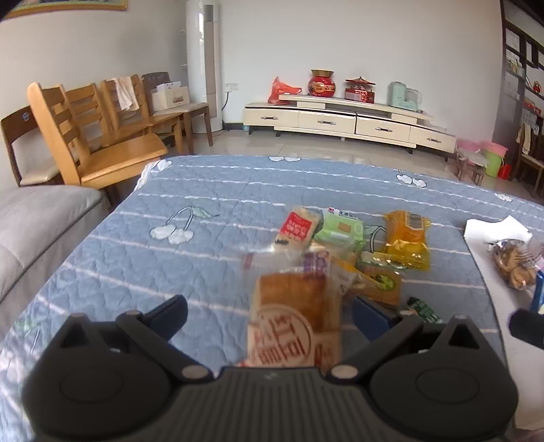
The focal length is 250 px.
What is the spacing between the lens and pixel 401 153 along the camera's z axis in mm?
2214

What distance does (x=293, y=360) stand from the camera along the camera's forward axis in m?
0.14

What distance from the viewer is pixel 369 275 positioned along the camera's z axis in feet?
0.79

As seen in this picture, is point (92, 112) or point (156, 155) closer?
point (156, 155)

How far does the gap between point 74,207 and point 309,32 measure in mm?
2570

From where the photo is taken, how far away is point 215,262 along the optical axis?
276mm

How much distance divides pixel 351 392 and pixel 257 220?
0.30 metres

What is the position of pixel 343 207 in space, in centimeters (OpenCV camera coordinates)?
(10.9, -4.5, 37.0)

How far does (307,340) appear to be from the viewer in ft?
0.47

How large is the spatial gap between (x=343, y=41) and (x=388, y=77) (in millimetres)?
584

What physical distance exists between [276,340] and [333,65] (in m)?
2.71

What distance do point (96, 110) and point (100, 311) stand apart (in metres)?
1.75

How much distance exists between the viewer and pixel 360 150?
7.143 ft

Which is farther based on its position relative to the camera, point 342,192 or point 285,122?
point 285,122

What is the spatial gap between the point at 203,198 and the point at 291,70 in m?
2.47

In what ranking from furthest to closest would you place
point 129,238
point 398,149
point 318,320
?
point 398,149 → point 129,238 → point 318,320

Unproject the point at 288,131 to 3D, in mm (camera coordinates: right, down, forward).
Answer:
(179, -1073, 2393)

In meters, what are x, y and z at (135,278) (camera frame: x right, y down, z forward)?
(-0.150, 0.044, 0.251)

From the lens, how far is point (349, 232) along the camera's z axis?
0.29m

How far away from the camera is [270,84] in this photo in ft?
7.65

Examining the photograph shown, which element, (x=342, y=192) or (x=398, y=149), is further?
(x=398, y=149)

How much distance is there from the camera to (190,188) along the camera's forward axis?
0.42m

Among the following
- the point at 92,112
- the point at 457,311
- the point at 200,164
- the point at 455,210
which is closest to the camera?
the point at 457,311
